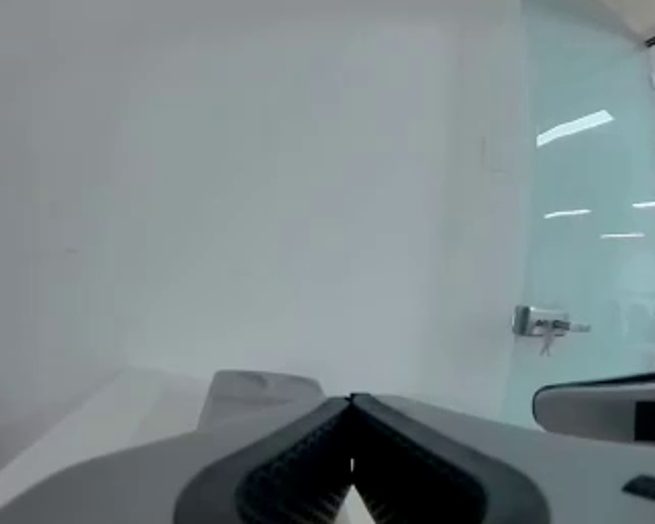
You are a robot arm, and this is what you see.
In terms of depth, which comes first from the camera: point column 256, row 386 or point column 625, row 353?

Point column 256, row 386.

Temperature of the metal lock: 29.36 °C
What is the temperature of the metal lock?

The metal lock is at 29.36 °C.

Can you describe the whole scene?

Gripper jaws reach in from the bottom of the view, facing a plain, pale surface that fills most of the photo. On the right is a greenish, glassy panel with bright light reflections and a metal lock with keys hanging from it. A rounded grey and black object sticks in at the lower right edge.

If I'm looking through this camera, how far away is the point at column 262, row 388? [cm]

50.5 centimeters.

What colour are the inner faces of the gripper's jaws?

They are black.

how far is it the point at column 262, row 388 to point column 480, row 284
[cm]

60.0 centimeters.

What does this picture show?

It shows a gripper in front of a bare, whitish surface, with a glassy panel and a small metal lock off to the right.

